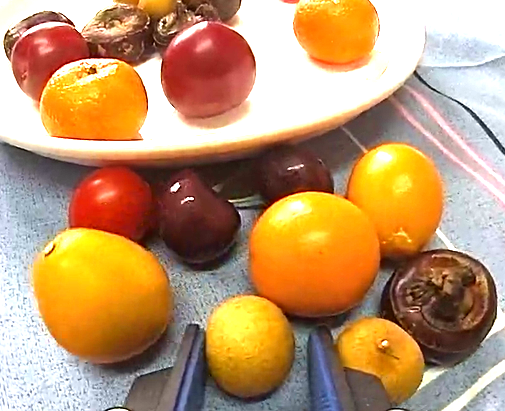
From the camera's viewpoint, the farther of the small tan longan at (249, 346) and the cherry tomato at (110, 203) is the cherry tomato.
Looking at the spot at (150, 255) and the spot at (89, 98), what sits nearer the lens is the spot at (150, 255).
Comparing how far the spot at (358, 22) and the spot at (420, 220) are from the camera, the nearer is the spot at (420, 220).
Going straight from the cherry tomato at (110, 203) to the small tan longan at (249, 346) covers 0.065 metres.
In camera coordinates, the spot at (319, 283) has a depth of 0.119 metres.
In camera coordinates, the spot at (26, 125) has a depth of 0.181 metres.
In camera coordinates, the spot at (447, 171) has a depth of 0.181 metres.
